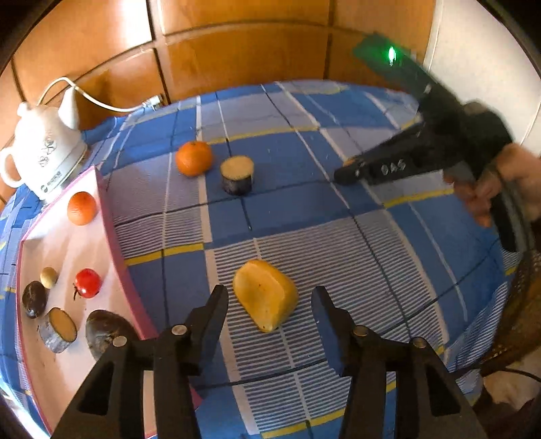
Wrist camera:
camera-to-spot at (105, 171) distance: 23 centimetres
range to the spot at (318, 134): 26 centimetres
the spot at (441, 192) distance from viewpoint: 21 centimetres
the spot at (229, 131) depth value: 26 centimetres
